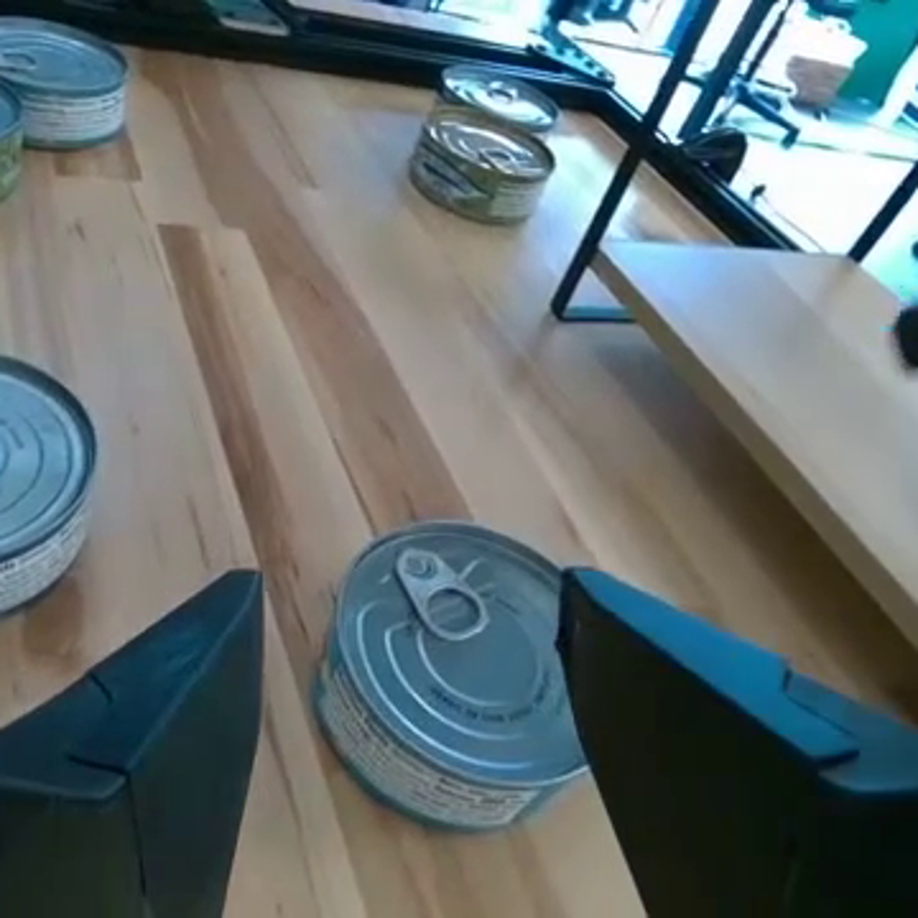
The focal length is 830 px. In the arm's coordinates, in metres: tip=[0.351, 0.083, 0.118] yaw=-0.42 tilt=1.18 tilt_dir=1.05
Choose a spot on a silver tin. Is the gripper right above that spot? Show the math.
Silver tin: pixel (450, 669)
Where the gripper would land: below the picture
Error right in the picture ≈ 0.043 m
Error up in the picture ≈ 0.059 m
Picture right, in the arm's axes = (cos(yaw), sin(yaw)) = (cos(-0.42), sin(-0.42)) = (0.913, -0.408)
Picture up, in the arm's axes = (-sin(yaw), cos(yaw)) = (0.408, 0.913)
Move = error right · picture right + error up · picture up = 0.043 · (0.913, -0.408) + 0.059 · (0.408, 0.913) = (0.063, 0.036) m
Goal = tip + move = (0.351, 0.083) + (0.063, 0.036) = (0.414, 0.119) m
Distance to move = √(0.063² + 0.036²) = 0.073 m
Lined up (within 0.02 m)? 0.073 ≥ 0.02, so no
